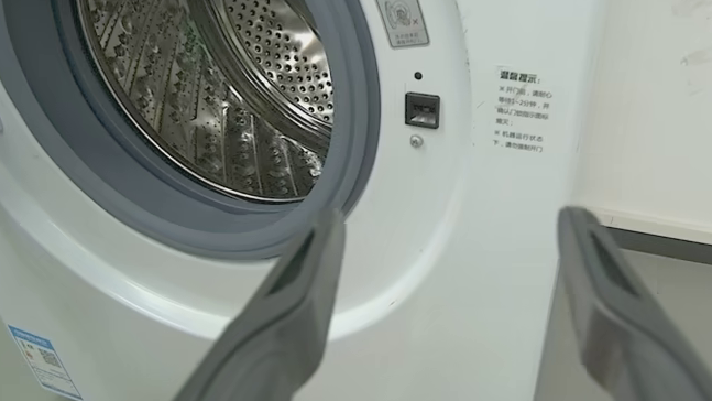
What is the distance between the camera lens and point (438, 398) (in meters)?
0.454

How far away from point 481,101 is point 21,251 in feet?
1.655

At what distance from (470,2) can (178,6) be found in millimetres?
633

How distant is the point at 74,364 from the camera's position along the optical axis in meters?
0.686

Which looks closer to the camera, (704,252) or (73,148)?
(73,148)

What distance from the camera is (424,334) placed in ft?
1.379

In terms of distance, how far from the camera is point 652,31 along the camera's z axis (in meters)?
0.762

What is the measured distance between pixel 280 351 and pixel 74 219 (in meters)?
0.544

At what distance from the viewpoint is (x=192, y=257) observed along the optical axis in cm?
52.0

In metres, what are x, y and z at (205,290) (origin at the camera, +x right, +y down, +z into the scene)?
(-0.139, 0.083, 0.535)

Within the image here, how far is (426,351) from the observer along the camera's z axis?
0.429 metres

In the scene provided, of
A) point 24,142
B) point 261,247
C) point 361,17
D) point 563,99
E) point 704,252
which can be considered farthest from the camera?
point 704,252

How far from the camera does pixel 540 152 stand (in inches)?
11.99

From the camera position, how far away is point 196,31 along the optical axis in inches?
32.48

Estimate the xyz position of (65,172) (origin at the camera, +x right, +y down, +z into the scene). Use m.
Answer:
(-0.258, -0.026, 0.526)

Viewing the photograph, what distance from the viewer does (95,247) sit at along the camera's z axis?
57.1cm

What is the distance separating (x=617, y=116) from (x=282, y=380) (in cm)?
90.0

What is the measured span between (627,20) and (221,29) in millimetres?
623

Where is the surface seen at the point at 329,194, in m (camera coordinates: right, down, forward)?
(-0.019, -0.005, 0.406)

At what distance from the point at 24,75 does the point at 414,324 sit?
38.1 centimetres

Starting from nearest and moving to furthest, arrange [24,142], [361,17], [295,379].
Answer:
[295,379]
[361,17]
[24,142]

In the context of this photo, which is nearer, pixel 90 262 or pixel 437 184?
pixel 437 184

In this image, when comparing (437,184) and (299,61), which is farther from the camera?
(299,61)
